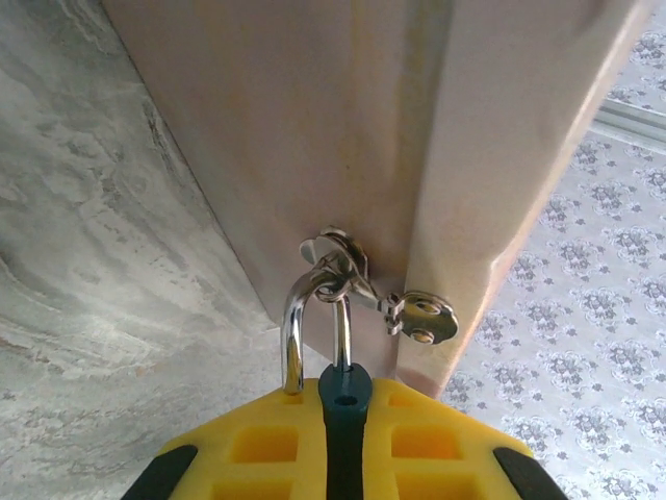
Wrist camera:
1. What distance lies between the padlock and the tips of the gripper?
2.0 centimeters.
